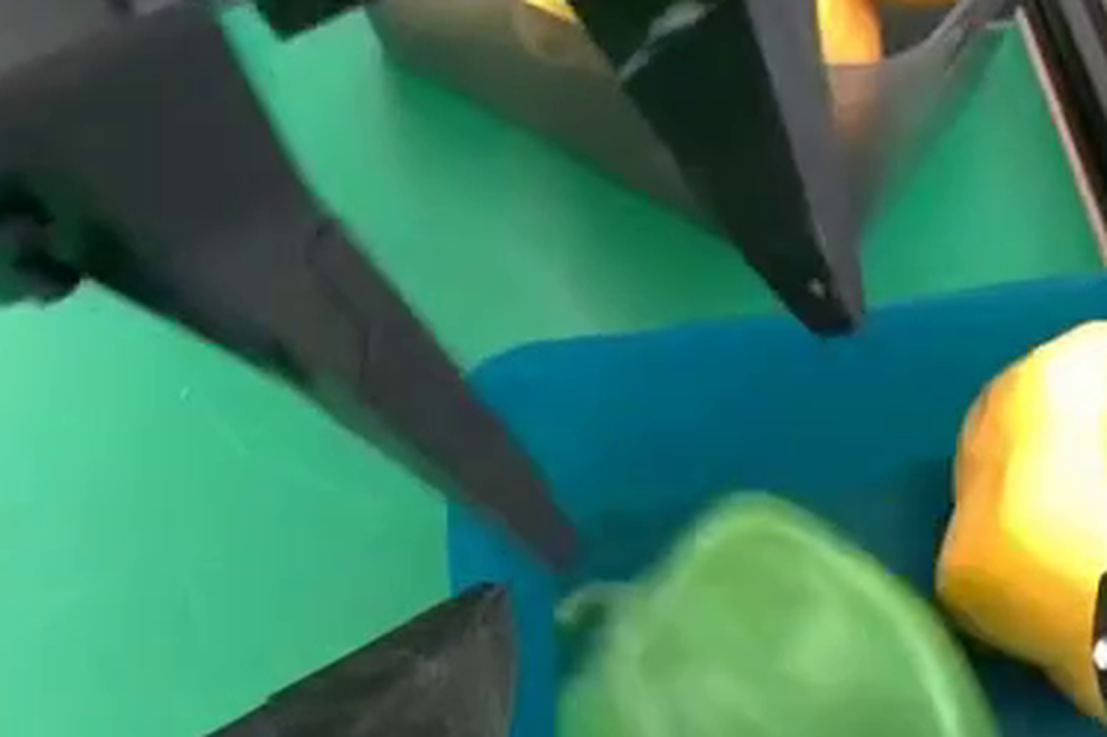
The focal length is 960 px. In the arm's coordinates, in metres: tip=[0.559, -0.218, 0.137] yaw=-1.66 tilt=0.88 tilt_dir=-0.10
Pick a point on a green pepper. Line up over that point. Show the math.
Green pepper: at (776, 732)
Where the gripper would land: (756, 729)
Offset right in the picture ≈ 0.004 m
Offset up in the picture ≈ -0.001 m
Picture right, in the arm's axes = (cos(yaw), sin(yaw)) = (cos(-1.66), sin(-1.66)) = (-0.089, -0.996)
Picture up, in the arm's axes = (-sin(yaw), cos(yaw)) = (0.996, -0.089)
Move = offset right · picture right + offset up · picture up = 0.004 · (-0.089, -0.996) + (-0.001) · (0.996, -0.089) = (-0.001, -0.004) m
New position = tip + move = (0.559, -0.218) + (-0.001, -0.004) = (0.558, -0.222) m
Length of the move = √((-0.001)² + (-0.004)²) = 0.004 m
Lined up before moving (within 0.02 m)? 0.004 < 0.02, so yes
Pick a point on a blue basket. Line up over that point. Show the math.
Blue basket: at (673, 418)
Where the gripper would land: (756, 729)
Offset right in the picture ≈ -0.014 m
Offset up in the picture ≈ 0.076 m
Picture right, in the arm's axes = (cos(yaw), sin(yaw)) = (cos(-1.66), sin(-1.66)) = (-0.089, -0.996)
Picture up, in the arm's axes = (-sin(yaw), cos(yaw)) = (0.996, -0.089)
Move = offset right · picture right + offset up · picture up = -0.014 · (-0.089, -0.996) + 0.076 · (0.996, -0.089) = (0.077, 0.007) m
New position = tip + move = (0.559, -0.218) + (0.077, 0.007) = (0.636, -0.211) m
Length of the move = √(0.077² + 0.007²) = 0.077 m
Lined up before moving (within 0.02 m)? 0.077 ≥ 0.02, so no
